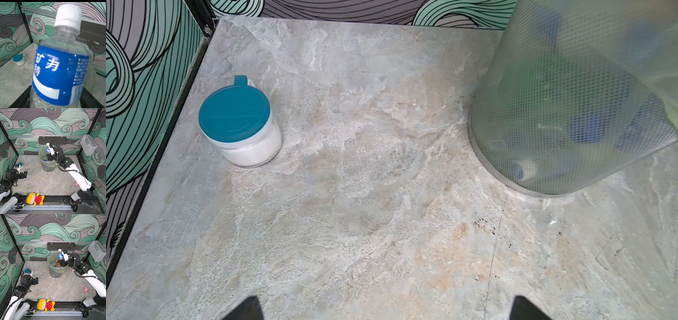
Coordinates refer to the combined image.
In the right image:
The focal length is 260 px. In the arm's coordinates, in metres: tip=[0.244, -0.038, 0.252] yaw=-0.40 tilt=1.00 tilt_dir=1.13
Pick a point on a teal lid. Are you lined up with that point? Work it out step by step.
Teal lid: at (239, 123)
Where the gripper would land if lowered straight down: (370, 317)
Offset right in the picture ≈ -0.171 m
Offset up in the picture ≈ 0.198 m
Picture right, in the arm's axes = (cos(yaw), sin(yaw)) = (cos(-0.40), sin(-0.40)) = (0.921, -0.389)
Picture up, in the arm's axes = (-sin(yaw), cos(yaw)) = (0.389, 0.921)
Move = offset right * picture right + offset up * picture up = -0.171 * (0.921, -0.389) + 0.198 * (0.389, 0.921) = (-0.080, 0.249) m
Goal = tip + move = (0.244, -0.038) + (-0.080, 0.249) = (0.164, 0.211) m
Distance to move = sqrt((-0.080)^2 + 0.249^2) = 0.262 m
Lined up (within 0.02 m)? 0.262 >= 0.02, so no
